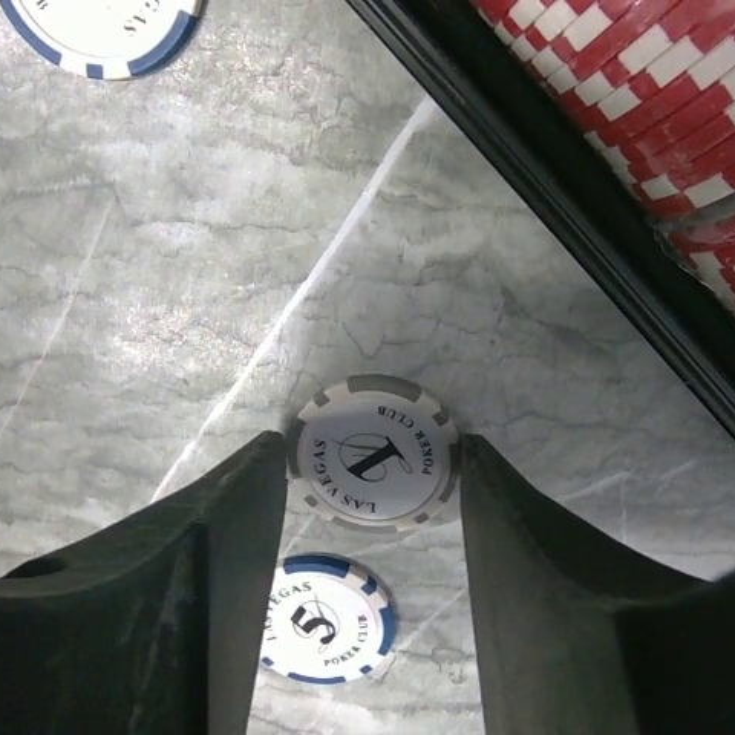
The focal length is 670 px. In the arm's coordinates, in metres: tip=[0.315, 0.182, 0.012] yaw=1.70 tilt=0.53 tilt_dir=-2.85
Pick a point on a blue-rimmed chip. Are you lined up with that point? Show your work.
Blue-rimmed chip: at (109, 39)
Where the gripper would land: (370, 445)
Gap right in the image ≈ -0.048 m
Gap up in the image ≈ 0.084 m
Image right, in the arm's axes = (cos(yaw), sin(yaw)) = (cos(1.70), sin(1.70)) = (-0.129, 0.992)
Image up, in the arm's axes = (-sin(yaw), cos(yaw)) = (-0.992, -0.129)
Move = gap right × image right + gap up × image up = -0.048 × (-0.129, 0.992) + 0.084 × (-0.992, -0.129) = (-0.077, -0.058) m
Target = tip + move = (0.315, 0.182) + (-0.077, -0.058) = (0.238, 0.124) m
Distance to move = √((-0.077)² + (-0.058)²) = 0.096 m
Lined up (within 0.02 m)? 0.096 ≥ 0.02, so no
